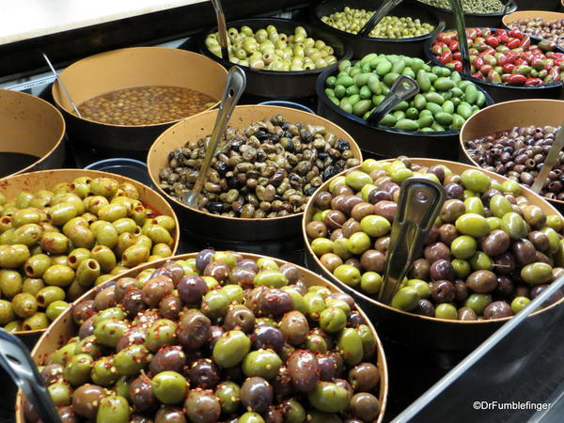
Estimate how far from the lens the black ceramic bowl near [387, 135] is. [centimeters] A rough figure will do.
around 109cm
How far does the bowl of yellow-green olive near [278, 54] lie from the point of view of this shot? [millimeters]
around 1344mm
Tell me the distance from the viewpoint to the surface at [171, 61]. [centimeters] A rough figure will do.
around 129cm
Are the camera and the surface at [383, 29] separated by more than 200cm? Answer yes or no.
no
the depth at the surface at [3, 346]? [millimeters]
around 576mm
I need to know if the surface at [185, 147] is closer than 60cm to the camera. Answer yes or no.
no
